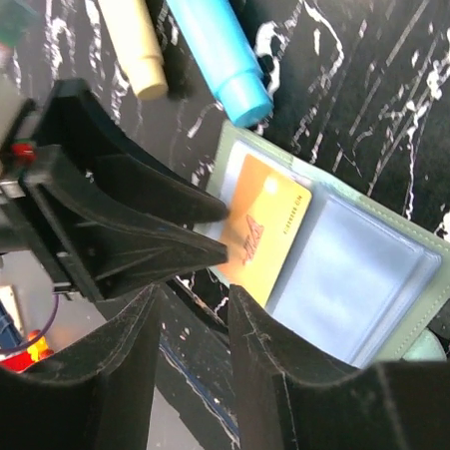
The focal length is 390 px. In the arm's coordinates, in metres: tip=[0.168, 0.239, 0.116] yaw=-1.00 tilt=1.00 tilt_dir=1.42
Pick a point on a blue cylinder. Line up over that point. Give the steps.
Blue cylinder: pixel (208, 22)
Going straight down, the gripper lands at: (329, 250)
Gap right in the image ≈ -0.078 m
Gap up in the image ≈ 0.120 m
Image right, in the arm's axes = (cos(yaw), sin(yaw)) = (cos(-1.00), sin(-1.00)) = (0.540, -0.841)
Image up, in the arm's axes = (-sin(yaw), cos(yaw)) = (0.841, 0.540)
Move = gap right × image right + gap up × image up = -0.078 × (0.540, -0.841) + 0.120 × (0.841, 0.540) = (0.059, 0.130) m
New position = tip + move = (0.168, 0.239) + (0.059, 0.130) = (0.227, 0.369) m
Length of the move = √(0.059² + 0.130²) = 0.143 m
Lined up before the move (within 0.02 m)? 0.143 ≥ 0.02, so no
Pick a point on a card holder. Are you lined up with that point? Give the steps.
Card holder: pixel (351, 238)
Going straight down, the gripper lands at: (329, 250)
Gap right in the image ≈ 0.011 m
Gap up in the image ≈ 0.008 m
Image right, in the arm's axes = (cos(yaw), sin(yaw)) = (cos(-1.00), sin(-1.00)) = (0.540, -0.841)
Image up, in the arm's axes = (-sin(yaw), cos(yaw)) = (0.841, 0.540)
Move = gap right × image right + gap up × image up = 0.011 × (0.540, -0.841) + 0.008 × (0.841, 0.540) = (0.013, -0.005) m
New position = tip + move = (0.168, 0.239) + (0.013, -0.005) = (0.181, 0.234) m
Length of the move = √(0.013² + (-0.005)²) = 0.014 m
Lined up (within 0.02 m)? 0.014 < 0.02, so yes
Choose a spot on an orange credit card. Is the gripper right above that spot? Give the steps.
Orange credit card: pixel (269, 204)
Going straight down, the gripper lands at: (329, 250)
Gap right in the image ≈ -0.041 m
Gap up in the image ≈ 0.019 m
Image right, in the arm's axes = (cos(yaw), sin(yaw)) = (cos(-1.00), sin(-1.00)) = (0.540, -0.841)
Image up, in the arm's axes = (-sin(yaw), cos(yaw)) = (0.841, 0.540)
Move = gap right × image right + gap up × image up = -0.041 × (0.540, -0.841) + 0.019 × (0.841, 0.540) = (-0.006, 0.045) m
New position = tip + move = (0.168, 0.239) + (-0.006, 0.045) = (0.162, 0.284) m
Length of the move = √((-0.006)² + 0.045²) = 0.045 m
Lined up (within 0.02 m)? 0.045 ≥ 0.02, so no
